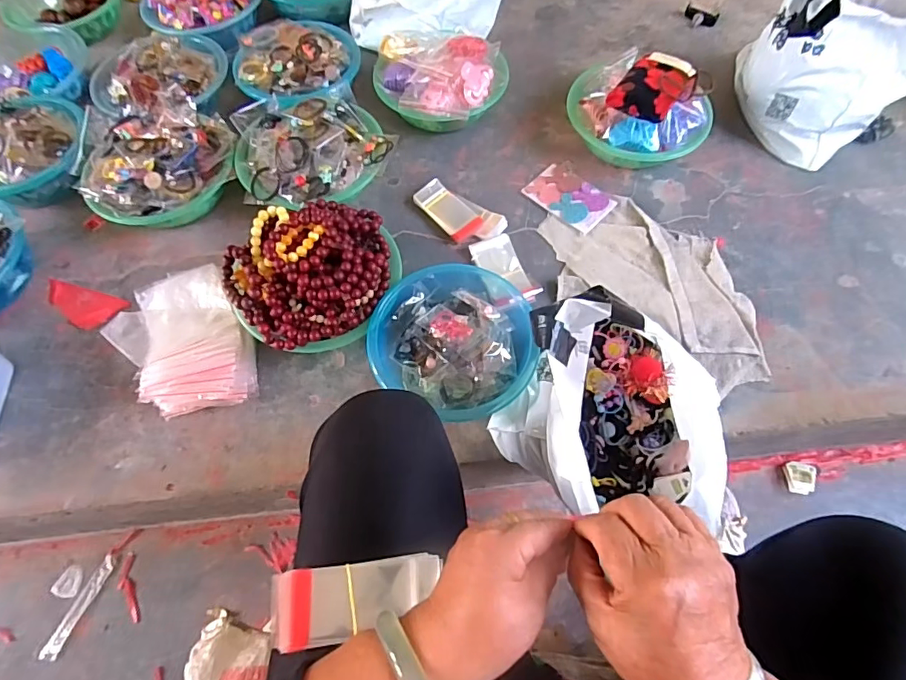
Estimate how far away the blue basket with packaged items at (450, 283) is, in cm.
70.3
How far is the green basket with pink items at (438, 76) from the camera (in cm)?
90.9
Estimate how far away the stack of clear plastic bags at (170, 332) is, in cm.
71.1
